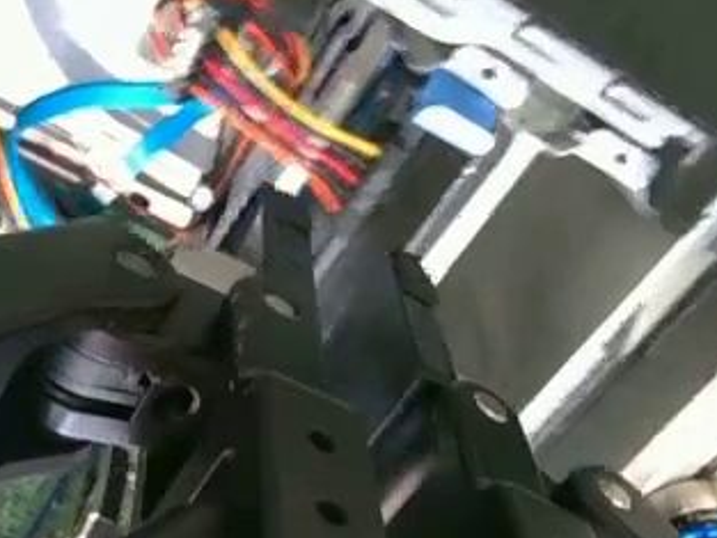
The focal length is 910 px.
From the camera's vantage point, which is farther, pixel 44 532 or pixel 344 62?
pixel 44 532

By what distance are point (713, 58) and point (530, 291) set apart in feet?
0.423

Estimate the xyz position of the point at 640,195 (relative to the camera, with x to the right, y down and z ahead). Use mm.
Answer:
(62, -16, 208)

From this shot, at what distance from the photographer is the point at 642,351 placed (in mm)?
210

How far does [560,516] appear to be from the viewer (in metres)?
0.101

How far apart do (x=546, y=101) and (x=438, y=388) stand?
94 mm

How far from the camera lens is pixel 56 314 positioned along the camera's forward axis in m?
0.095

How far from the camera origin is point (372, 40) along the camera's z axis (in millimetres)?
213

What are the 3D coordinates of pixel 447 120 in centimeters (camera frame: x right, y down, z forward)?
(1.8, -3.1, 19.3)

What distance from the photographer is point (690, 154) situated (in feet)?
0.640

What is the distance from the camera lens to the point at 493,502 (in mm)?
100

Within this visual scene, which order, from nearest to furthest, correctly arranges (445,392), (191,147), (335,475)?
(335,475), (445,392), (191,147)

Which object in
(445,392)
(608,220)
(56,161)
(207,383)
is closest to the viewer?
(207,383)

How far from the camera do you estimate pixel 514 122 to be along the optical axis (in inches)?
7.98

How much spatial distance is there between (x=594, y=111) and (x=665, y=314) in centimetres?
5.2

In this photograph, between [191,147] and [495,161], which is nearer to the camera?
[495,161]

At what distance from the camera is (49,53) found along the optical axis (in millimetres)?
339

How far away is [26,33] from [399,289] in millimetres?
247

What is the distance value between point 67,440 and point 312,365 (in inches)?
1.18

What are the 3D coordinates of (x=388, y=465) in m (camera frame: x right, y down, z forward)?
(0.004, 0.027, 0.123)

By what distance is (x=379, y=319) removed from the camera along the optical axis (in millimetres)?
144

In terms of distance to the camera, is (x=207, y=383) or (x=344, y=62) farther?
(x=344, y=62)

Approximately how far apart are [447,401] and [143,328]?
43 millimetres
